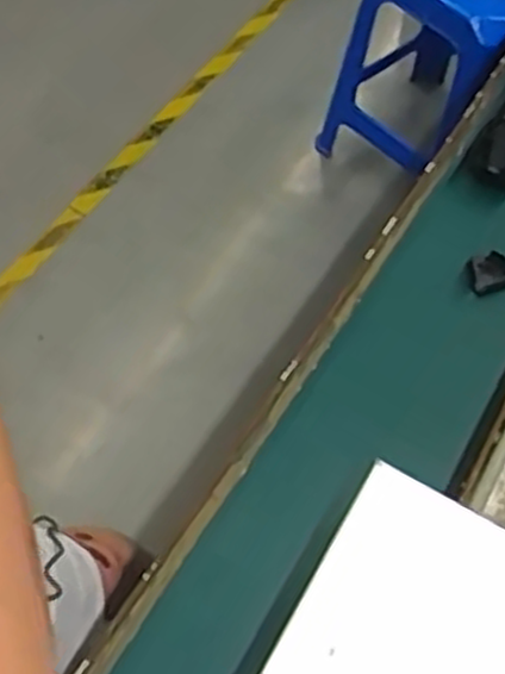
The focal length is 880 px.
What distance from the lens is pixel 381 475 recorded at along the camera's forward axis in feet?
1.783

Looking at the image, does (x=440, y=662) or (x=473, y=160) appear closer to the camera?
(x=440, y=662)

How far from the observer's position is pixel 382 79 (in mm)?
1922

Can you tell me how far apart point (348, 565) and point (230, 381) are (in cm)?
85.4

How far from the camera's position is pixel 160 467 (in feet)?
4.449

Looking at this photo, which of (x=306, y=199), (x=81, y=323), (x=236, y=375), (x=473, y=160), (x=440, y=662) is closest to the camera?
(x=440, y=662)

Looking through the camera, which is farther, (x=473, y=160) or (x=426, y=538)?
(x=473, y=160)

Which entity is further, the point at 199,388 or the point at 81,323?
the point at 81,323

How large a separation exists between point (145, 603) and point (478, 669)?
0.214 metres

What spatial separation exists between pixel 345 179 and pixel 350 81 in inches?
7.98

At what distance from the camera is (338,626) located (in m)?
0.494

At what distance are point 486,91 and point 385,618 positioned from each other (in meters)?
0.557

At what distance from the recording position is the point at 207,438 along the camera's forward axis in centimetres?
133.5

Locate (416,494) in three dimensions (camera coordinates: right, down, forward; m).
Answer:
(0.100, 0.095, 0.537)

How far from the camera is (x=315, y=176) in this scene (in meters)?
1.762

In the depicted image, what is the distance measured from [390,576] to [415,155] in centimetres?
112.4

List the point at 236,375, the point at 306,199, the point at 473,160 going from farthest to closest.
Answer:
the point at 306,199 > the point at 236,375 > the point at 473,160

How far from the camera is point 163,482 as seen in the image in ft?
4.409

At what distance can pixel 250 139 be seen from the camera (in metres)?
1.942

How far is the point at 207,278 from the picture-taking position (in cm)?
158.3

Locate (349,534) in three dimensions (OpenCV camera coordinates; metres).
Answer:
(0.057, 0.115, 0.521)

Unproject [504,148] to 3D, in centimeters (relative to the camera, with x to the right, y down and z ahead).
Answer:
(23.4, -17.5, 80.1)

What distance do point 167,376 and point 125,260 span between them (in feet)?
0.933
